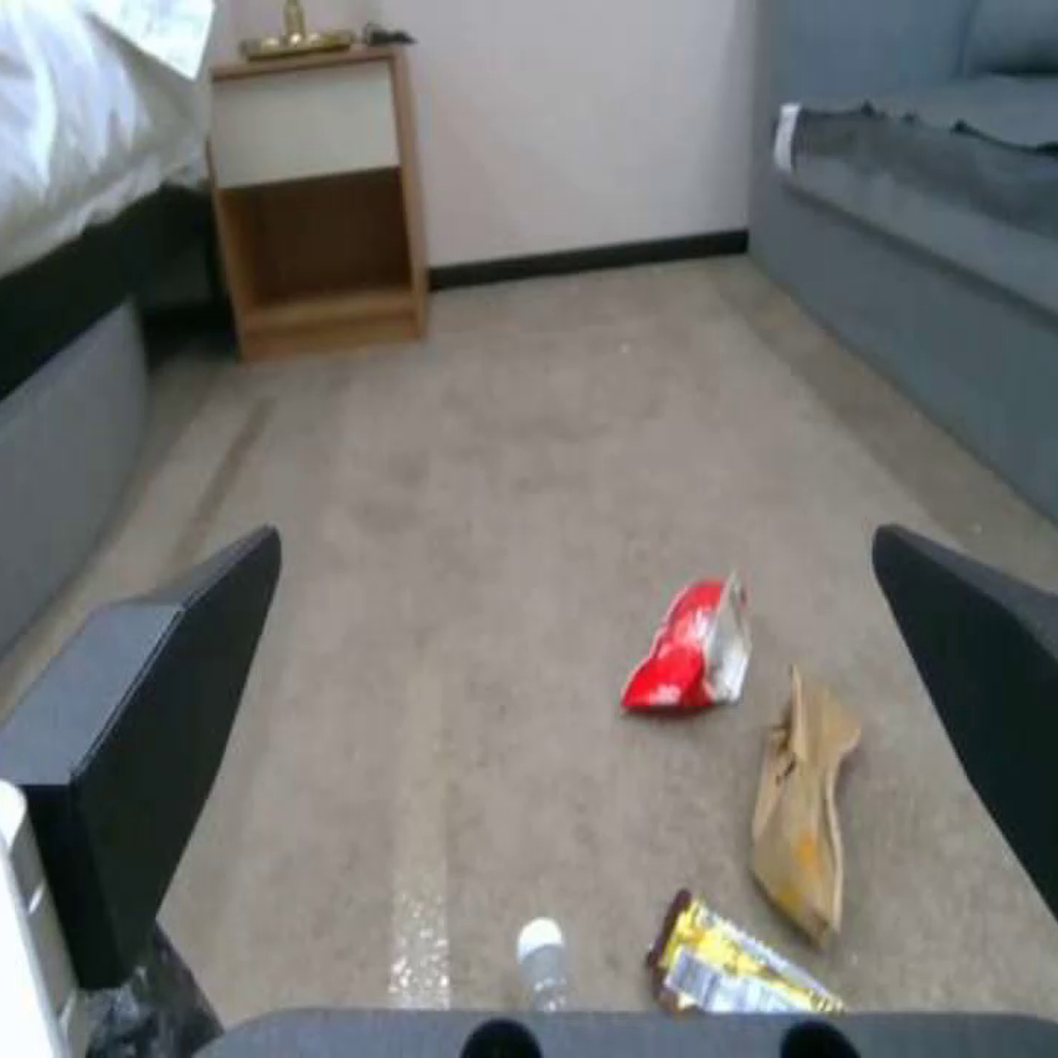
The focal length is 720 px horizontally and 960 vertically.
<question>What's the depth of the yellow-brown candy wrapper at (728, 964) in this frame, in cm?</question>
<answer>48.7</answer>
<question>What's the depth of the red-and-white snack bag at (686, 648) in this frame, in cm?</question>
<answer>68.0</answer>
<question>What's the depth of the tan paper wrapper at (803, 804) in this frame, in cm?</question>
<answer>52.8</answer>
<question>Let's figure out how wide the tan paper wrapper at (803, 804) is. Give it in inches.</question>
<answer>2.5</answer>
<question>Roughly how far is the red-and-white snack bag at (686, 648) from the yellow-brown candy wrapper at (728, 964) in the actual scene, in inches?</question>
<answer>9.4</answer>
